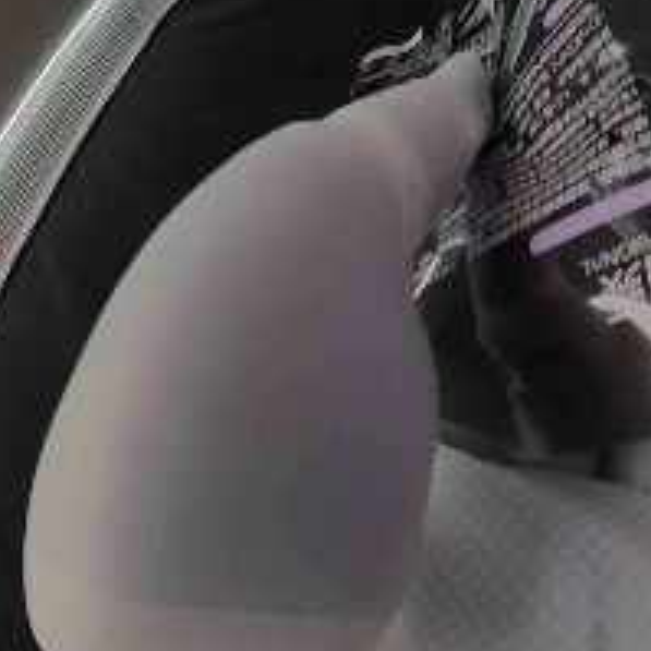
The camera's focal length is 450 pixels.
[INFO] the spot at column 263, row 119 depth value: 97 cm
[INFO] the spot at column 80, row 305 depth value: 103 cm
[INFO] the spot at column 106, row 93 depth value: 134 cm
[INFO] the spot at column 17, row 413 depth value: 100 cm
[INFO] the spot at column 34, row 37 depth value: 110 cm
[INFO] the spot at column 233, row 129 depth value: 101 cm
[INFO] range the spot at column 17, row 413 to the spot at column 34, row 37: 90 cm
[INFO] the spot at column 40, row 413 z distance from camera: 96 cm
